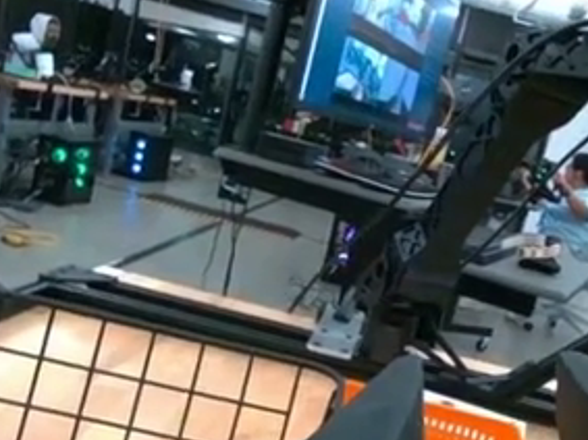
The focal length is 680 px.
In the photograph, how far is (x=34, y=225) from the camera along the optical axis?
406.9 centimetres

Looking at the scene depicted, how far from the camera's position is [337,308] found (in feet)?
2.800

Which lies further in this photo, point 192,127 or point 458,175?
point 192,127

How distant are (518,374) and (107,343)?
425 mm

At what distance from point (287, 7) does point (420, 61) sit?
41.3 centimetres

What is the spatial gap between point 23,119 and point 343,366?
413.8 centimetres

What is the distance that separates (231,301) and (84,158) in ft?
13.468

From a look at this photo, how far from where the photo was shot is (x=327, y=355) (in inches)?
28.13

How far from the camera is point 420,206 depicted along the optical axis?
722 mm

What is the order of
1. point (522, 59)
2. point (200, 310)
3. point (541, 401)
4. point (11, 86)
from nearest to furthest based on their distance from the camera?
1. point (522, 59)
2. point (541, 401)
3. point (200, 310)
4. point (11, 86)

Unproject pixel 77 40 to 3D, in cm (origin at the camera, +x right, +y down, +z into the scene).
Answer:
(-143.3, -121.7, 501.2)

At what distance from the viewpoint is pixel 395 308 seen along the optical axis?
0.716m

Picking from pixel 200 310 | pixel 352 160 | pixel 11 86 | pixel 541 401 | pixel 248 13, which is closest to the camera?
pixel 541 401

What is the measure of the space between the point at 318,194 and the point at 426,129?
0.569 meters

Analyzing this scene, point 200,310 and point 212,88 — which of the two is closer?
point 200,310

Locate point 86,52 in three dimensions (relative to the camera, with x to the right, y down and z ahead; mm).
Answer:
(-1398, -1149, 5073)

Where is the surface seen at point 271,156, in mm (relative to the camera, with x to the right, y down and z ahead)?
(-41, -132, 1461)

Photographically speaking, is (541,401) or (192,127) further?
(192,127)

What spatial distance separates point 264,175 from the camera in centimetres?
142.2

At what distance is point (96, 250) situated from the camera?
385.6 cm

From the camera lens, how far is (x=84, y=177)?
189.15 inches

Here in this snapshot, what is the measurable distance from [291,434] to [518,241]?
97.4 cm

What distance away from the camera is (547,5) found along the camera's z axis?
4.669 meters
